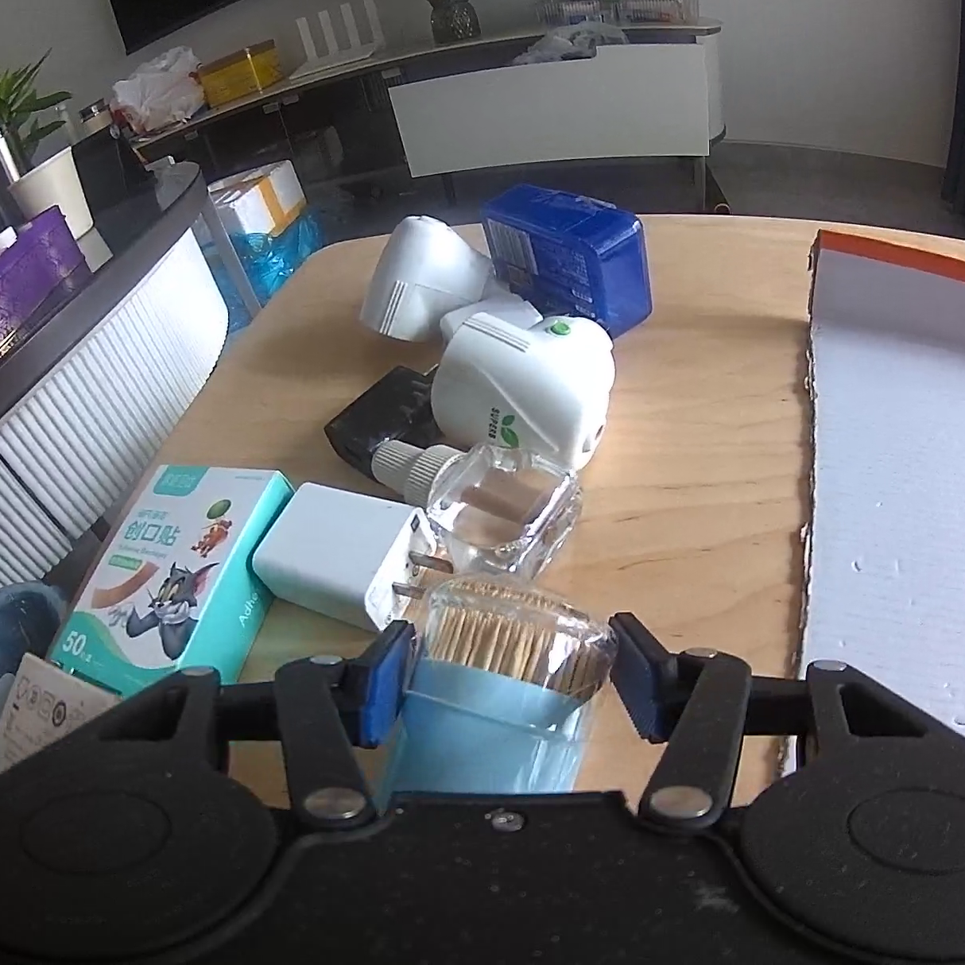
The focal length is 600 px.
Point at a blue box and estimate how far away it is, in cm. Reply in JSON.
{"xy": [572, 252], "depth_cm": 24.0}
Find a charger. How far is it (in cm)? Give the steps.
Pixel: (338, 554)
Edges: (332, 616), (375, 498)
Apparent size = sqrt((375 - 332)**2 + (616 - 498)**2) = 126 px
True size ~ 4.2 cm
Depth = focal length * true size / apparent size = 600 * 4.2 / 126 = 20.0 cm
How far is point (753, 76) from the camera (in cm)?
111.6
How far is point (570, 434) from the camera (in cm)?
19.6
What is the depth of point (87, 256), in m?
0.42
